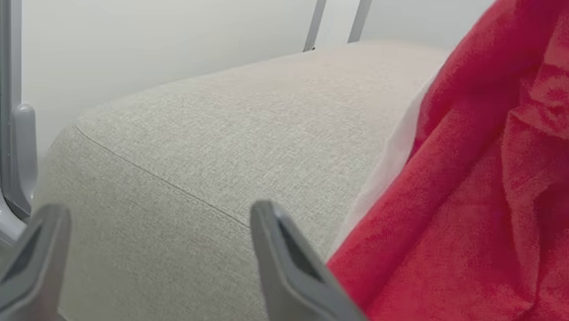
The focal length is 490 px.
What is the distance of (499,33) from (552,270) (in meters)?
0.091

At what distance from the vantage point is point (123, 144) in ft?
1.523

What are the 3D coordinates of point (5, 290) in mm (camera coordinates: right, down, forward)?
(-47, 22, 74)

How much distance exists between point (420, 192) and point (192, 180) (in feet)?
0.828

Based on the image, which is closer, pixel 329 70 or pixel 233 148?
pixel 233 148

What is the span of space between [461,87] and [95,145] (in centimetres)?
37.3

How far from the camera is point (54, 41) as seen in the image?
2.381ft

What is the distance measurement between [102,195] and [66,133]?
0.106 metres

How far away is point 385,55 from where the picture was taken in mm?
928

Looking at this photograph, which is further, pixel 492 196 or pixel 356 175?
pixel 356 175

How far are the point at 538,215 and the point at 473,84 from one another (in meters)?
0.056

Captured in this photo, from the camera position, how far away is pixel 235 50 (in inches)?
48.17

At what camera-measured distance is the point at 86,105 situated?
84.3cm

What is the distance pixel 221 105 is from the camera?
0.543 m

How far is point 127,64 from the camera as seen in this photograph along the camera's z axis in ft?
2.948

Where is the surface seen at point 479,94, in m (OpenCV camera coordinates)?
(0.069, -0.024, 0.196)

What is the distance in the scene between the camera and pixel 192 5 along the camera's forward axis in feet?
3.290

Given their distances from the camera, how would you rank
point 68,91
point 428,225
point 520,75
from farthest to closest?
point 68,91 → point 428,225 → point 520,75

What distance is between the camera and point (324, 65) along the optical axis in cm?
78.3

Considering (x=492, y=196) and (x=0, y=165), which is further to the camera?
(x=0, y=165)

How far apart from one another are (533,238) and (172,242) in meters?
0.282

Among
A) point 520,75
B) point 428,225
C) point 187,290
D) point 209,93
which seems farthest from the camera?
point 209,93

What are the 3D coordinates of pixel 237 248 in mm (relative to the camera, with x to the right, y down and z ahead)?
(-36, 70, 385)
